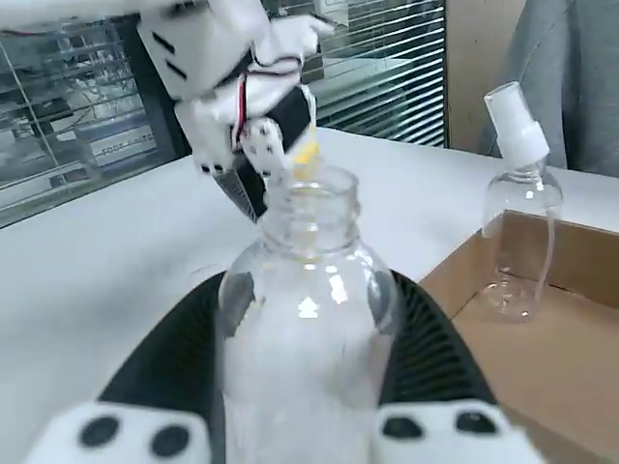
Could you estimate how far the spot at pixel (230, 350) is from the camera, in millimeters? ~105 mm
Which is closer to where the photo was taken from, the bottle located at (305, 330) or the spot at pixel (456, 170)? the bottle located at (305, 330)
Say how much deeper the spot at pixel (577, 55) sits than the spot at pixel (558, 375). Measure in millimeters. ~176 mm
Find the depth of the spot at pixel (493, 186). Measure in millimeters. ~262 mm
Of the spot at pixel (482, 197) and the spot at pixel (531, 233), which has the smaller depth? the spot at pixel (531, 233)
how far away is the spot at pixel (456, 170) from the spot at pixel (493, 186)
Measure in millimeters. ~272 mm
